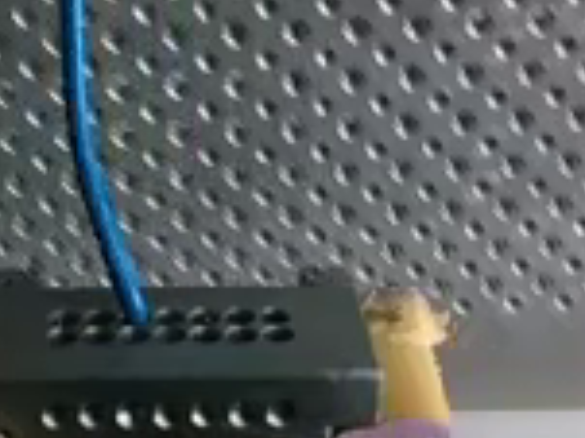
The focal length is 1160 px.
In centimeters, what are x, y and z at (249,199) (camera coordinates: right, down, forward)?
(-1.5, -0.7, 40.9)

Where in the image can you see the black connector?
(168,377)

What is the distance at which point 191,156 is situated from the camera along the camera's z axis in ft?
1.29

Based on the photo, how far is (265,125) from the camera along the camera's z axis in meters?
0.39

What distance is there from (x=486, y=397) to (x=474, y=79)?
155 mm

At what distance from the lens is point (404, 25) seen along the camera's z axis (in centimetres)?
36.6

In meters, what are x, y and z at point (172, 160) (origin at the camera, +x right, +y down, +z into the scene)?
(-0.041, -0.020, 0.393)

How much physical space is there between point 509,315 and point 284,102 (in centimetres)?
13.4

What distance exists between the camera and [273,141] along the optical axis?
393mm

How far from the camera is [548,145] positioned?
40.6 centimetres

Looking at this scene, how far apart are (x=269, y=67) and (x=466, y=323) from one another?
143mm

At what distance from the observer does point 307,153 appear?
0.40m

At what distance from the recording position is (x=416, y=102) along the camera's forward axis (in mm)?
386

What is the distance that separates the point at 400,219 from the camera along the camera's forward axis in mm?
421
